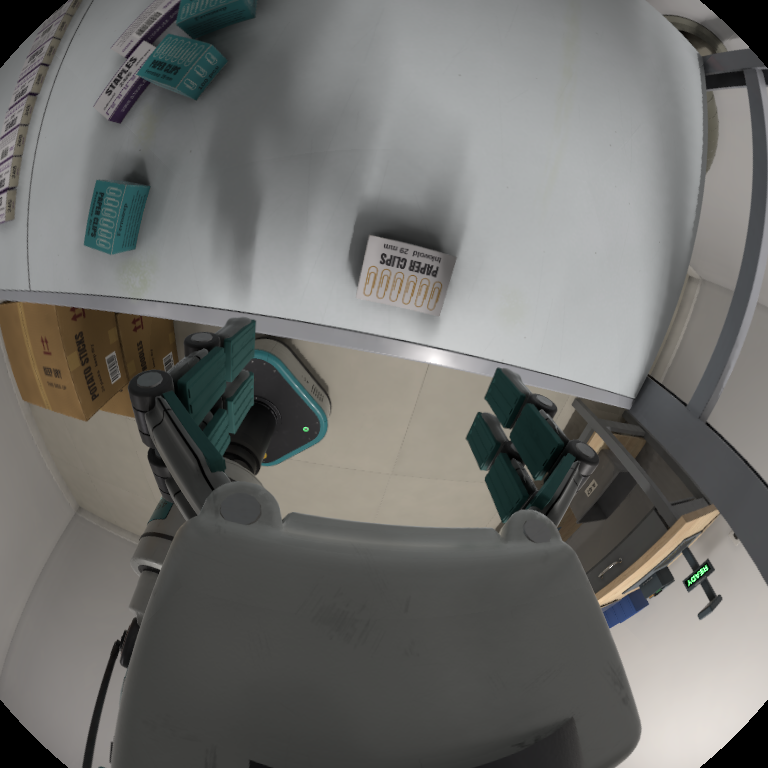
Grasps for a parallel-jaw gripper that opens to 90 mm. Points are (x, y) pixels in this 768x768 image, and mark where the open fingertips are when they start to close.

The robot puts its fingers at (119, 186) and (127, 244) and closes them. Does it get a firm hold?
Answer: No

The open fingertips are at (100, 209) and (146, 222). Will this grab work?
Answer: Yes

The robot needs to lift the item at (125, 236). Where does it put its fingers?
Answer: [[116, 169], [132, 263]]

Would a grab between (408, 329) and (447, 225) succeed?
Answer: Yes

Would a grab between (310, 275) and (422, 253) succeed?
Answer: No

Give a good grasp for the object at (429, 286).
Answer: [[391, 314], [414, 227]]

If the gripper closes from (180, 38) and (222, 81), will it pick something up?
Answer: No

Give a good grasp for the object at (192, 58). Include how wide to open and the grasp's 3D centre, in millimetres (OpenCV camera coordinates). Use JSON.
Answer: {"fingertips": [[162, 102], [212, 39]], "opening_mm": 61, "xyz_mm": [-142, -226, 92]}

